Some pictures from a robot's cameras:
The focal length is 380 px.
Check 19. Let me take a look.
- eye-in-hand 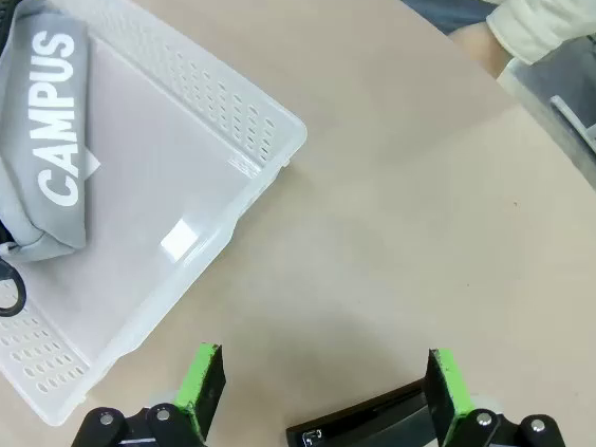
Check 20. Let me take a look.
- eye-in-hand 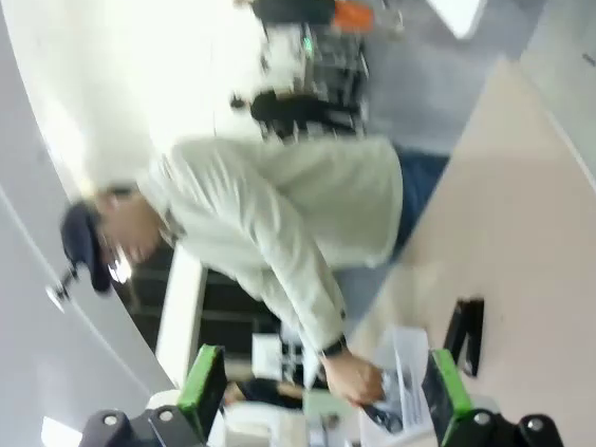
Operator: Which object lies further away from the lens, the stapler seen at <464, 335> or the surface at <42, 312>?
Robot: The surface at <42, 312>.
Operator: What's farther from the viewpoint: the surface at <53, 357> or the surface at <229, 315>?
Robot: The surface at <229, 315>.
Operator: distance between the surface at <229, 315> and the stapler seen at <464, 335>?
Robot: 5041 mm.
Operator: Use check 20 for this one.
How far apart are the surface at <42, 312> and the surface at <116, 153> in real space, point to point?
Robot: 3466 mm.
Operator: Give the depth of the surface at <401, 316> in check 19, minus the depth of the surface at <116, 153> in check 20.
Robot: -4727 mm.
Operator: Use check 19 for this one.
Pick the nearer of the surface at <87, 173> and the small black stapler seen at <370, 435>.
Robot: The small black stapler seen at <370, 435>.
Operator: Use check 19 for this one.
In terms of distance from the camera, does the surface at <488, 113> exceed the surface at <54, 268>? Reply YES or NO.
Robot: YES.
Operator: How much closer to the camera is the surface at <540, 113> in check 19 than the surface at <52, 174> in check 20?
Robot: 927 mm.
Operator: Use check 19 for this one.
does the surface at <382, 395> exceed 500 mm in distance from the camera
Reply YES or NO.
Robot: NO.
